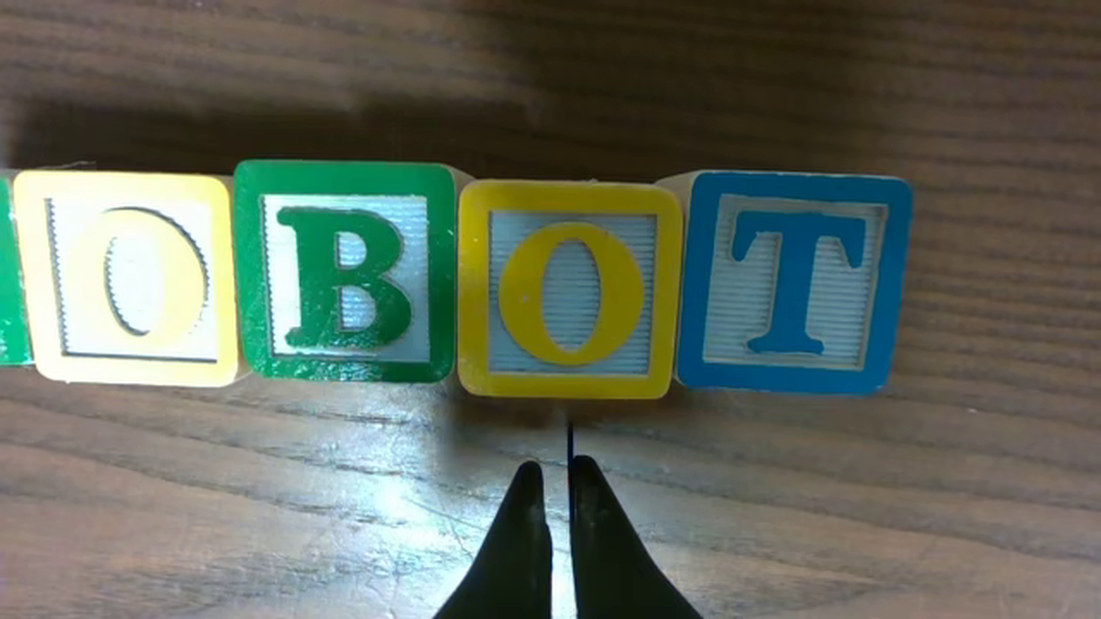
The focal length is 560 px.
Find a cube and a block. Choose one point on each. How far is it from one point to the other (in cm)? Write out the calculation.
Cube: at (797, 241), depth ≈ 7.3 cm
Block: at (568, 243), depth ≈ 7.3 cm
Offset in the image plane ≈ 3.0 cm
Depth offset = 7.3 - 7.3 = 0.0 cm
Straight-line distance = √(offset in the image plane² + depth offset²) = √(3.0² + 0.0²) = 3.0 cm
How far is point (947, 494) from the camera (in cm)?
11.1
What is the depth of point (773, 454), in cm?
11.0
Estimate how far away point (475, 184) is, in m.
0.072
